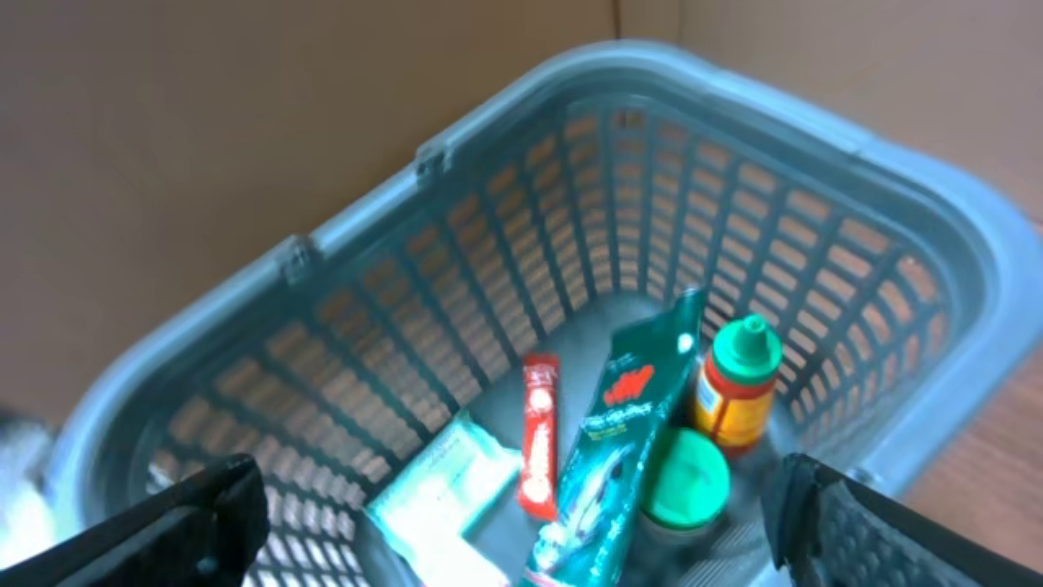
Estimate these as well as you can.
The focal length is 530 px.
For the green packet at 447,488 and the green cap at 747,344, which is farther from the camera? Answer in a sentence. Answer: It would be the green packet.
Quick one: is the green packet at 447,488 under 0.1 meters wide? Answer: Yes
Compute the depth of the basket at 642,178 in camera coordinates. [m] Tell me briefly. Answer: Approximately 0.415 meters.
